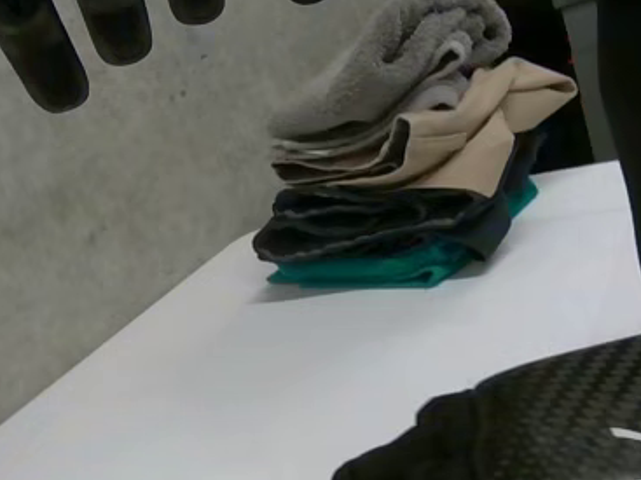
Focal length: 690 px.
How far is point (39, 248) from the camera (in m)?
0.72
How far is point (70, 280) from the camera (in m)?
0.75
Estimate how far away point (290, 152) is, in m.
0.62
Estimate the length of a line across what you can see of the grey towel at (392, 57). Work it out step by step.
Real span ~ 21.6 cm
Edges: (273, 117), (497, 5)
Apparent span = sqrt((497 - 273)**2 + (117 - 5)**2) = 250 px
